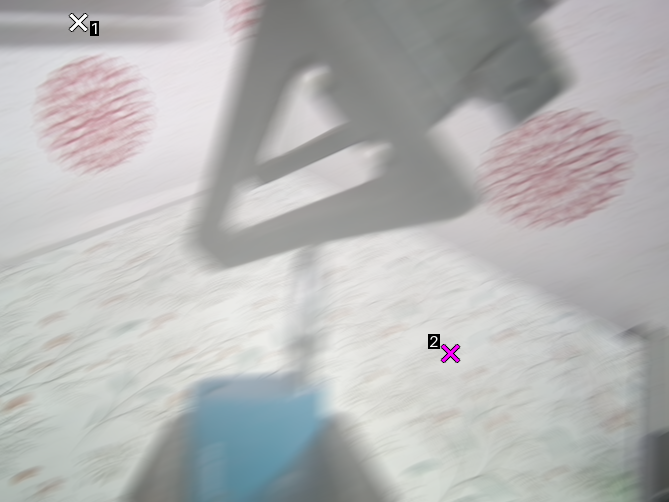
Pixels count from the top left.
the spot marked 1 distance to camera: 15 inches.
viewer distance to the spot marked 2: 19 inches.
